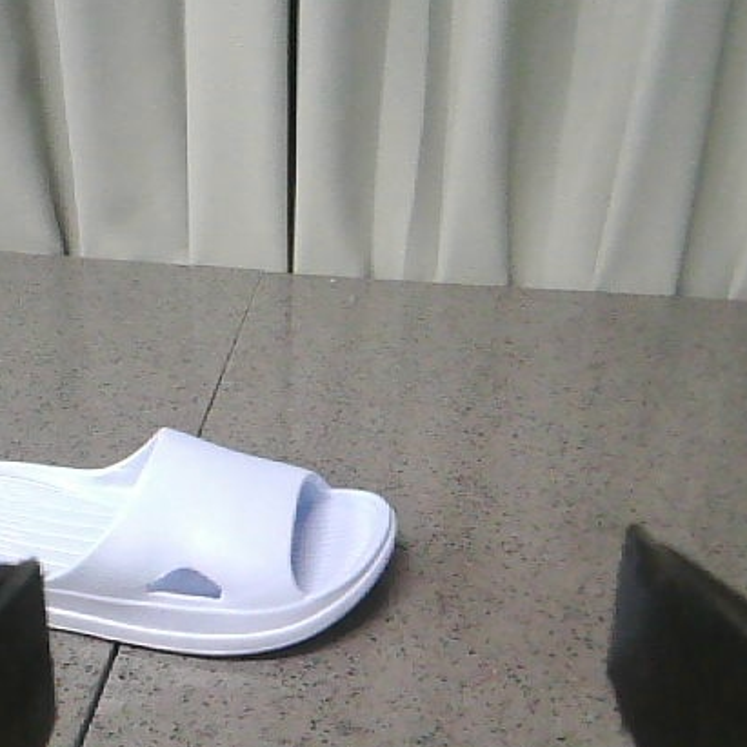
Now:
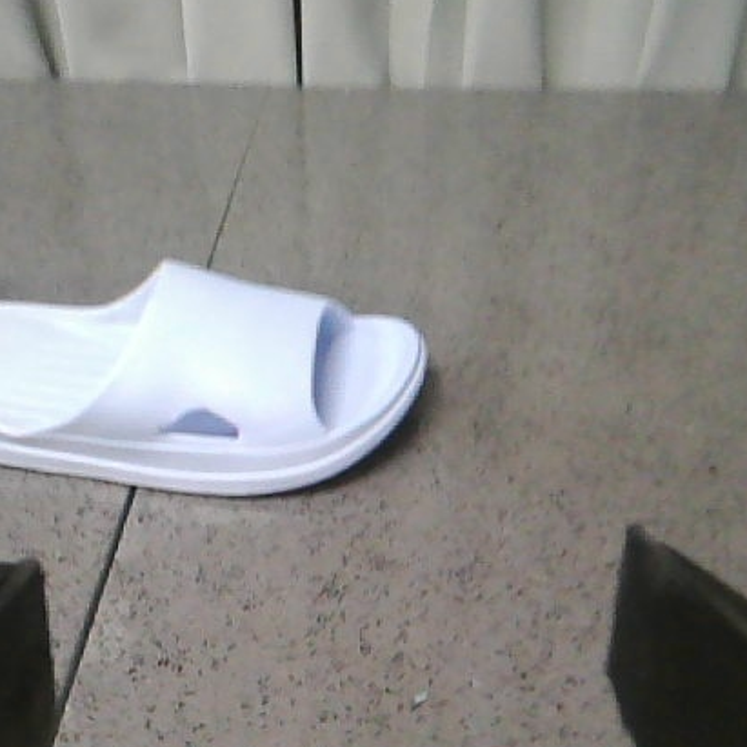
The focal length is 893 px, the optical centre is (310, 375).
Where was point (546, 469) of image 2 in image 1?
[504, 643]
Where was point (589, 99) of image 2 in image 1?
[551, 298]
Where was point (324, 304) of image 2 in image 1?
[305, 475]
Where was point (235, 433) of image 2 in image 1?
[217, 594]
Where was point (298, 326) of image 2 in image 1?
[282, 493]
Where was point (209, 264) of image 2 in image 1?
[200, 433]
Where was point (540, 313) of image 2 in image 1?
[502, 493]
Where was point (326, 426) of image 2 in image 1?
[302, 590]
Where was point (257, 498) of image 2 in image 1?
[233, 659]
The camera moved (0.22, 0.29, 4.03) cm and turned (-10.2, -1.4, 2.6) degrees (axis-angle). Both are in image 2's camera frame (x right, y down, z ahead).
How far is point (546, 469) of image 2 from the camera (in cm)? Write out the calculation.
Match in image 1: (504, 643)
Lens distortion: small
Without the rotation = (504, 643) rotated by (10.2, 1.4, -2.6) degrees = (528, 469)
Shift in x = 528 - 546 = -18 px
Pixels from centre = 528 - 310 = 218 px
Depth = (focal length * move right - pixels from centre * move ahead) / shift = (893 * 0.22 - 218 * 4.03) / (-18) = (196.46 - 878.54) / (-18) = -682.08 / (-18) = 37.9 cm
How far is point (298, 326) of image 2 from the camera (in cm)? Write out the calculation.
Match in image 1: (282, 493)
Lens distortion: small
Without the rotation = (282, 493) rotated by (10.2, 1.4, -2.6) degrees = (306, 334)
Shift in x = 306 - 298 = 8 px, too small to triangulate
Depth ~ 38.2 cm
